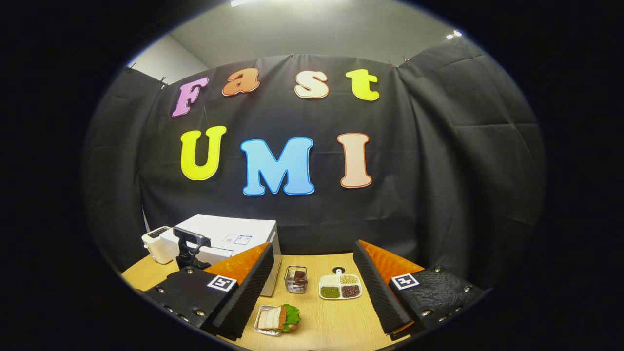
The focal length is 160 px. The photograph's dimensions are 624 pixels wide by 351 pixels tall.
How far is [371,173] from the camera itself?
72.3 centimetres

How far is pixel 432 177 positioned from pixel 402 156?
207 millimetres

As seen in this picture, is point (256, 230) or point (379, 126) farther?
point (379, 126)

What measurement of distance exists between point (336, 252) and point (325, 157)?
0.546 m

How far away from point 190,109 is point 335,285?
121.4 cm

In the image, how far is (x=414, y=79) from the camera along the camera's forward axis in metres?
0.566

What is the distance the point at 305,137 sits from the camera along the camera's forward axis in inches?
27.28

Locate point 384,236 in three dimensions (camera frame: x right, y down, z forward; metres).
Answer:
(0.395, 0.354, 0.727)

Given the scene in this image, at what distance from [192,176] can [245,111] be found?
1.531 feet

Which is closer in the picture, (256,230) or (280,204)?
(256,230)

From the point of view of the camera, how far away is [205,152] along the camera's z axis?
64.7 cm

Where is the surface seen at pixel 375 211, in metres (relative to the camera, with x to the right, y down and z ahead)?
(0.322, 0.188, 0.728)

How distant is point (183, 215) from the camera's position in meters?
0.650

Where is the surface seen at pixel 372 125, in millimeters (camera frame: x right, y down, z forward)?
(307, -310, 712)

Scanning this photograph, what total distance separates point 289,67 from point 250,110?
1.255 feet

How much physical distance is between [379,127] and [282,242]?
81.4 cm

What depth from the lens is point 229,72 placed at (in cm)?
62.9

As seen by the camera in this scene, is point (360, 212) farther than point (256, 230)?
Yes

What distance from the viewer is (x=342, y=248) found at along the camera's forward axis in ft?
2.370

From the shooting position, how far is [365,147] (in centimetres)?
71.6

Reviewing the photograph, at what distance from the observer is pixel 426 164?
0.597 m
